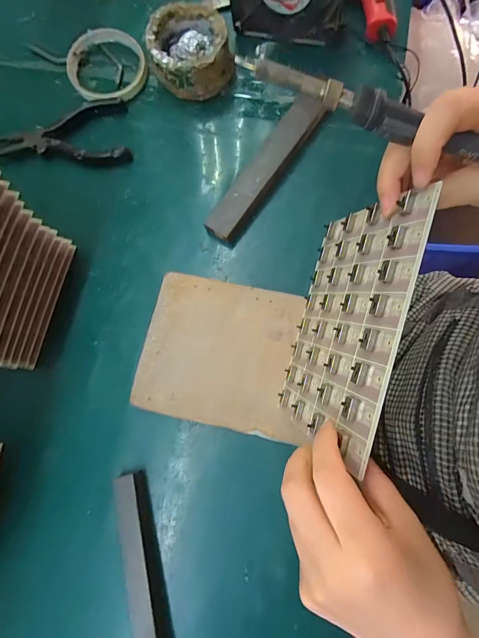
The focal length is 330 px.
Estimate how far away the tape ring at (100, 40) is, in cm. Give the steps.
Opposite edges: (66, 65), (147, 65)
Actual size ≈ 9.1 cm
Size in pixels = 147 − 66 = 81 px
Depth = focal length × actual size / size in pixels = 330 × 9.1 / 81 = 37.1 cm
